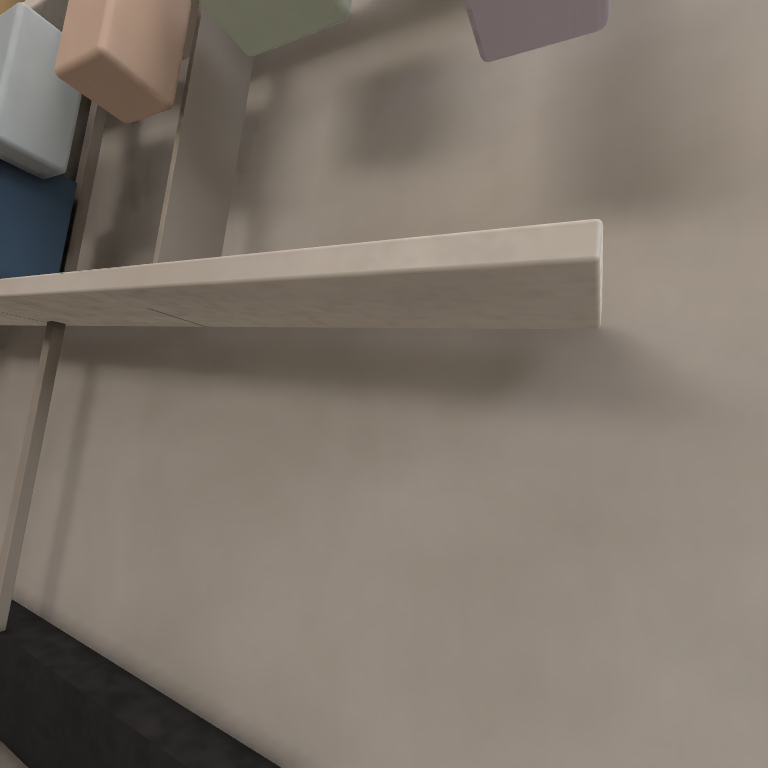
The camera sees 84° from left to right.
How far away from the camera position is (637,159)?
537 millimetres

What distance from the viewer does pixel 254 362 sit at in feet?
2.57

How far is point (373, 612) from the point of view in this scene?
0.61 metres

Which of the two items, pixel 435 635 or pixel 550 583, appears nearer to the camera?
pixel 550 583

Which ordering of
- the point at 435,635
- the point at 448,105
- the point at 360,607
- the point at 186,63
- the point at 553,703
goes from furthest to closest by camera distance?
1. the point at 186,63
2. the point at 448,105
3. the point at 360,607
4. the point at 435,635
5. the point at 553,703

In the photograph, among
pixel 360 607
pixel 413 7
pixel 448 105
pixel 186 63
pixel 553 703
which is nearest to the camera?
pixel 553 703

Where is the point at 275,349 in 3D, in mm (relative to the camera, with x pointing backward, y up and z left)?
(-766, 62, 196)

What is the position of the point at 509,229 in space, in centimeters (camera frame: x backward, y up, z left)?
(-34.1, 12.4, -10.1)

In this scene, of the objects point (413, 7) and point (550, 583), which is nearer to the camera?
point (550, 583)

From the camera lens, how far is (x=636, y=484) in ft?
1.61

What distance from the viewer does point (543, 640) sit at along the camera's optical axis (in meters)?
0.51

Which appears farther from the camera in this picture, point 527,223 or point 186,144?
point 186,144

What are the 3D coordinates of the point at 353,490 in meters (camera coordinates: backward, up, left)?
(-0.654, -0.164, 0.047)

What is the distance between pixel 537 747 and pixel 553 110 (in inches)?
32.18

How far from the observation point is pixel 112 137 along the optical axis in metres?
1.12

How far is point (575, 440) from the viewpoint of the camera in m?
0.53

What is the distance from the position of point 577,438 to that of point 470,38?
2.099ft

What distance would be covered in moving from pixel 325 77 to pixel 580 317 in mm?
699

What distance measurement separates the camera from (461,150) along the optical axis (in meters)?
0.65

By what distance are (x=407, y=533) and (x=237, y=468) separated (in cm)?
34.4

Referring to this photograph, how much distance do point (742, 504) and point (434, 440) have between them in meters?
0.35

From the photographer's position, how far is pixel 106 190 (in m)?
1.10

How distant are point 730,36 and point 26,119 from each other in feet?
3.60
